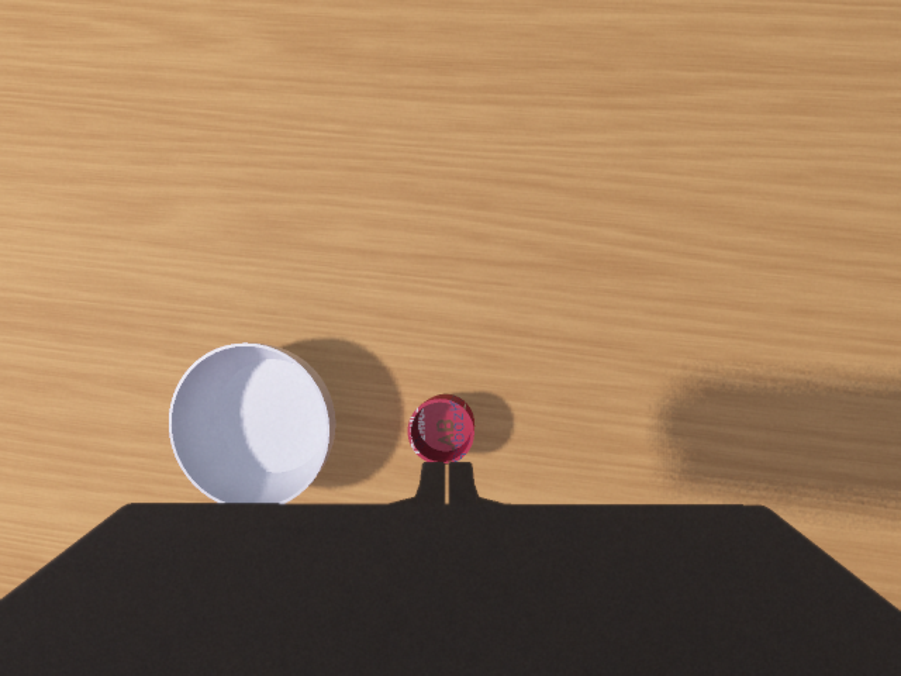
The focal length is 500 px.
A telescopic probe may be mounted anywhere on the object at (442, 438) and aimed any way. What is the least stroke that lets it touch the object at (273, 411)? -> 3 cm
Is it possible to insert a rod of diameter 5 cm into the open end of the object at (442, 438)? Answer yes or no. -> No
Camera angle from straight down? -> 7°
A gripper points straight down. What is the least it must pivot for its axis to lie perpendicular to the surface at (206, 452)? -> 69°
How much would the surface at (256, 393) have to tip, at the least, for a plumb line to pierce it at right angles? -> 0°
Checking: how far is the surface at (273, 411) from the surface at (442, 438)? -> 9 cm
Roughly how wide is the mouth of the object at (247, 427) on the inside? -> 7 cm
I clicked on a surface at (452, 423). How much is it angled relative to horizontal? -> 0°
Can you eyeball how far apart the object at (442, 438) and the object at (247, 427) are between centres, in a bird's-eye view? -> 9 cm
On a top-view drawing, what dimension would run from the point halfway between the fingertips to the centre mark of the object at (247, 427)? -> 10 cm
